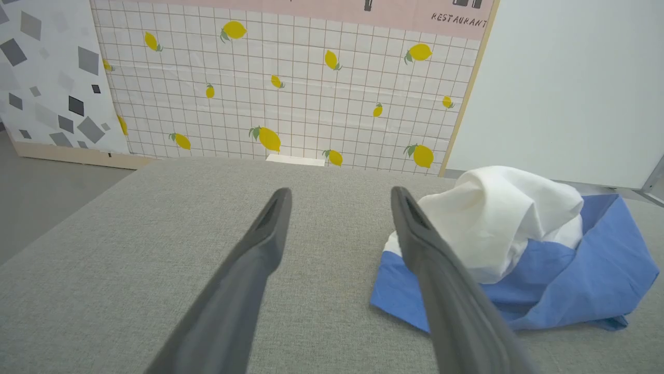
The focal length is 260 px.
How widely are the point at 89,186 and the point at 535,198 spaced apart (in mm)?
1356

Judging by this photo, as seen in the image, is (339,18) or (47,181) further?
(47,181)

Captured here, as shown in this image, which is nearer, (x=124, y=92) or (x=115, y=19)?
(x=115, y=19)

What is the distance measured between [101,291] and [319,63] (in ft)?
2.589

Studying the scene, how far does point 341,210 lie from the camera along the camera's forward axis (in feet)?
1.105

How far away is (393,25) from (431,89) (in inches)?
9.35

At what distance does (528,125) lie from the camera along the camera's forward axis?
108.0 cm

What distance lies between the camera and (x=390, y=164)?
3.252 ft

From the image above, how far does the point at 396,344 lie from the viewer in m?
0.195

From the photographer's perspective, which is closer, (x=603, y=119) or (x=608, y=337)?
(x=608, y=337)

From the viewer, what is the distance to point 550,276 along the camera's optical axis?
20.6 cm

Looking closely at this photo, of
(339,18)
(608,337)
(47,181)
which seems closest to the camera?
(608,337)

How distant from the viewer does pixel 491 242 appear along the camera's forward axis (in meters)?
0.179

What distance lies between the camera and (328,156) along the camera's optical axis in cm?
98.8

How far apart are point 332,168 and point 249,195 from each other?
166 millimetres

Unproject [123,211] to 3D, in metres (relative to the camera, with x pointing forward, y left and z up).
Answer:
(0.311, 0.260, -0.042)

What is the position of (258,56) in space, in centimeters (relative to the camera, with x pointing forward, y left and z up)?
(81.9, 23.6, 39.5)

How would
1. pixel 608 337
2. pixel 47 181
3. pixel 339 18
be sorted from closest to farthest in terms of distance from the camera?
pixel 608 337, pixel 339 18, pixel 47 181

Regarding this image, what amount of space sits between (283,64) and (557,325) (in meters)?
0.871

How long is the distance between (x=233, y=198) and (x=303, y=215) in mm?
104

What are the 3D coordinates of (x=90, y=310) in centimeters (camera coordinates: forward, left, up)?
(19.6, 19.6, -10.8)

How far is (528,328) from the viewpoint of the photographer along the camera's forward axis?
19.7 centimetres

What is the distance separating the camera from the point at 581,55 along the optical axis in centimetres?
94.1
